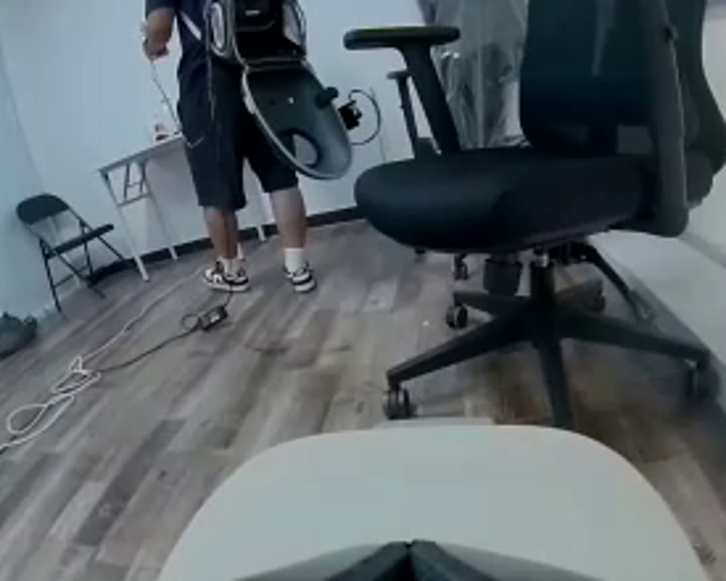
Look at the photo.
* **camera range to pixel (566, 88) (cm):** 73.4
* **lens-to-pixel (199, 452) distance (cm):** 83.9
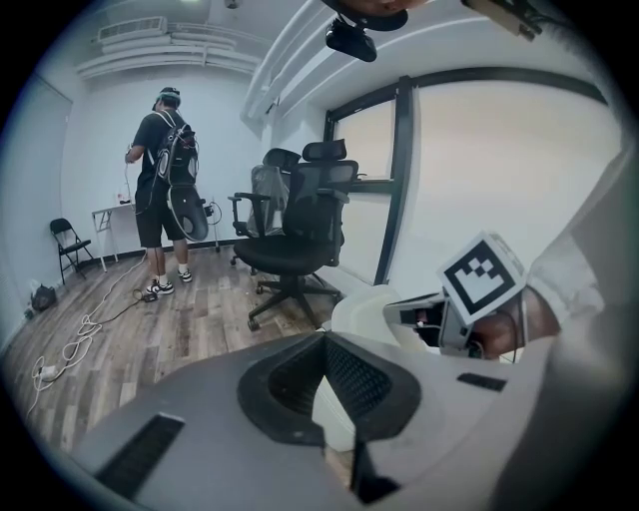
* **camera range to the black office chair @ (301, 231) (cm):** 109.0
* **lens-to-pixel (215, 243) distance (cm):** 209.3
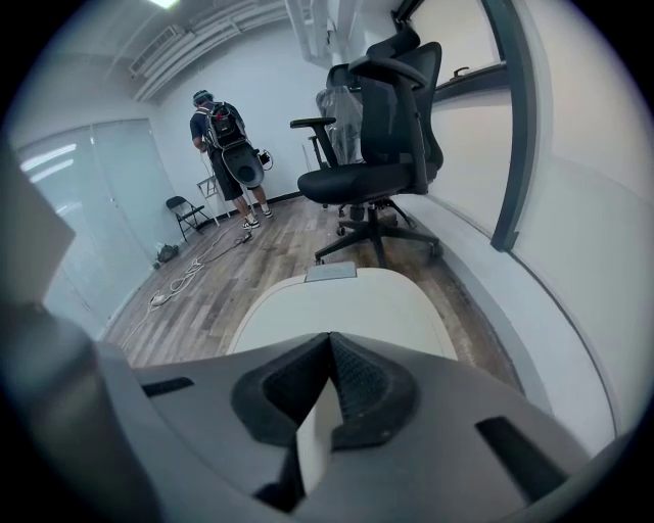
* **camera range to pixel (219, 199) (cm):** 234.1
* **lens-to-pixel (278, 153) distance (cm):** 201.6
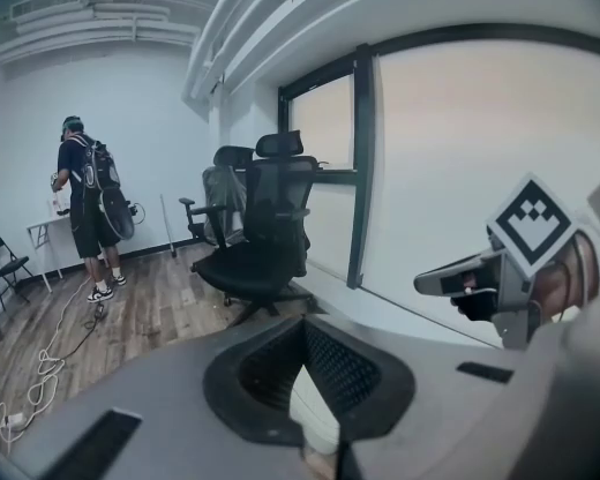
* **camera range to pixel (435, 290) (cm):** 18.1
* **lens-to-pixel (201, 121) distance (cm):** 188.0
